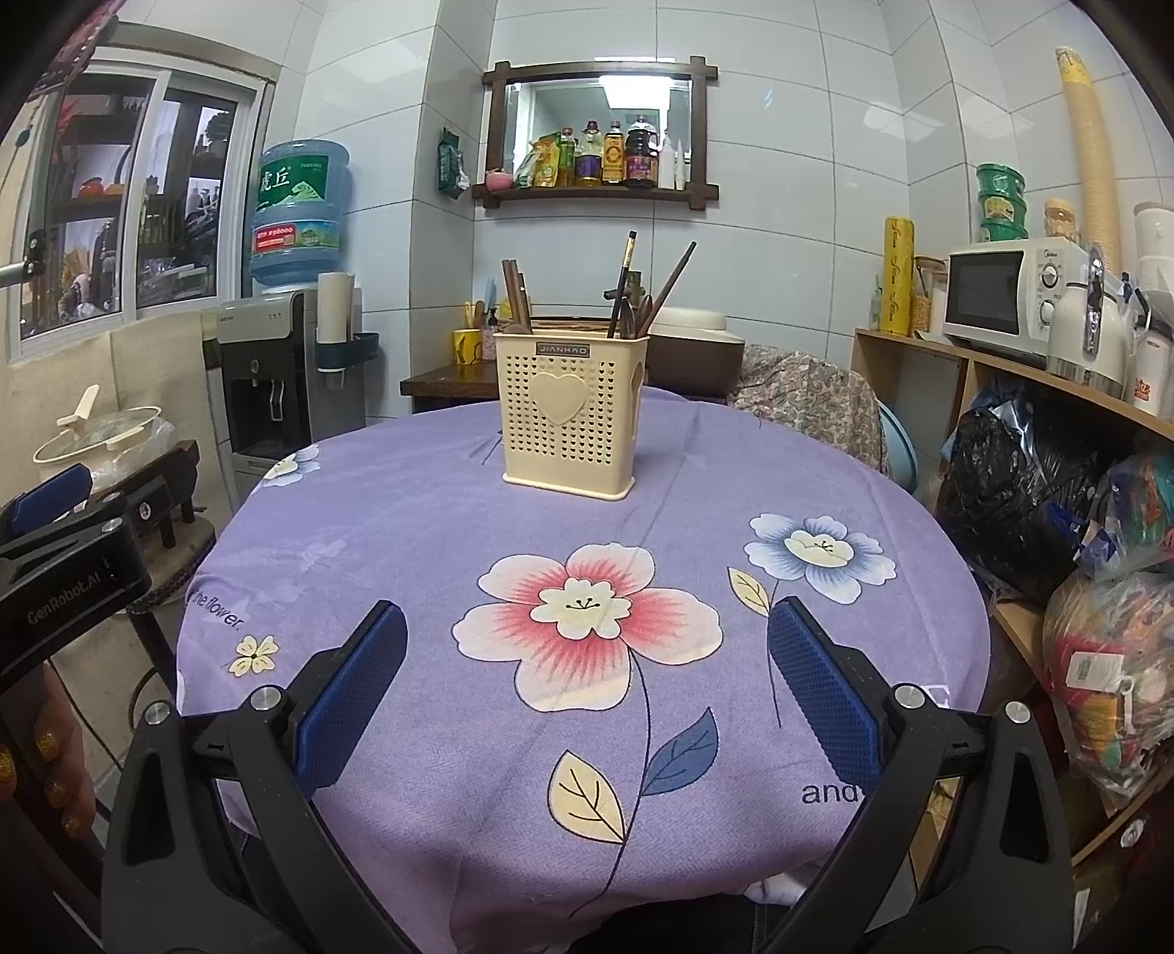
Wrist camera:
Prompt: Width across the cream perforated plastic utensil holder, please.
Response: 136 millimetres

Prompt: What is the depth value of the purple flowered cloth?
Response: 189 millimetres

Prompt: How far does the camera sit from the cream perforated plastic utensil holder?
Response: 413 millimetres

